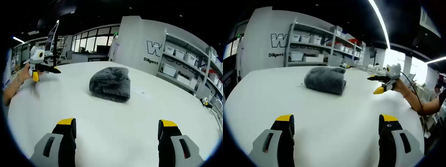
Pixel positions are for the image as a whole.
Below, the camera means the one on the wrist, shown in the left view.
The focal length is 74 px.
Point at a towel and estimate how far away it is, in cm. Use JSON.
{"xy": [111, 83], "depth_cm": 24.2}
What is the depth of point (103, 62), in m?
0.933
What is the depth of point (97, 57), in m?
2.265
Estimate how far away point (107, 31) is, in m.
3.086
